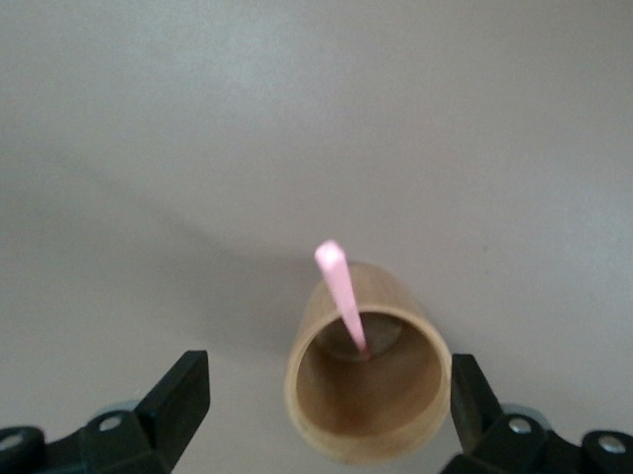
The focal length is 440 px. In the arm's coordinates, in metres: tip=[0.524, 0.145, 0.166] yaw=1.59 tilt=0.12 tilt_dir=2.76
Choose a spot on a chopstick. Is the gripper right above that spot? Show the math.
Chopstick: at (344, 299)
Where the gripper would land: (334, 328)
Offset right in the picture ~ 0.004 m
Offset up in the picture ~ 0.024 m
Picture right, in the arm's axes = (cos(yaw), sin(yaw)) = (cos(1.59), sin(1.59)) = (-0.019, 1.000)
Picture up, in the arm's axes = (-sin(yaw), cos(yaw)) = (-1.000, -0.019)
Move = offset right * picture right + offset up * picture up = 0.004 * (-0.019, 1.000) + 0.024 * (-1.000, -0.019) = (-0.024, 0.004) m
New position = tip + move = (0.524, 0.145) + (-0.024, 0.004) = (0.500, 0.149) m
Distance to move = sqrt((-0.024)**2 + 0.004**2) = 0.024 m
Lined up (within 0.02 m)? 0.024 >= 0.02, so no
